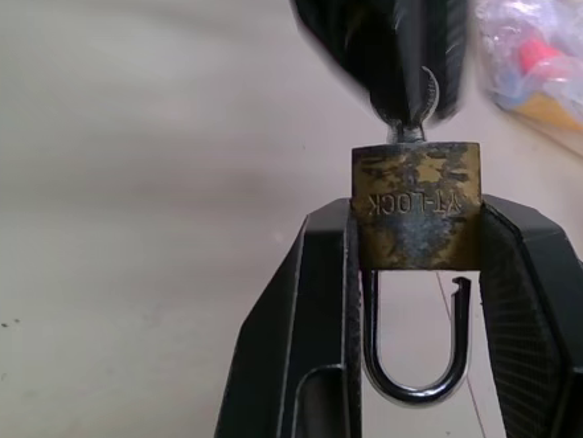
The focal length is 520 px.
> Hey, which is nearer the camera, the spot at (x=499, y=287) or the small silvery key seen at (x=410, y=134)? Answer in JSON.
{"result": "spot at (x=499, y=287)"}
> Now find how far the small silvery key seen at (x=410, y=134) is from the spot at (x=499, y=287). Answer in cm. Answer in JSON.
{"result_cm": 3.8}
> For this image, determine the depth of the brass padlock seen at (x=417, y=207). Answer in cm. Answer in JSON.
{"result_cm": 9.1}
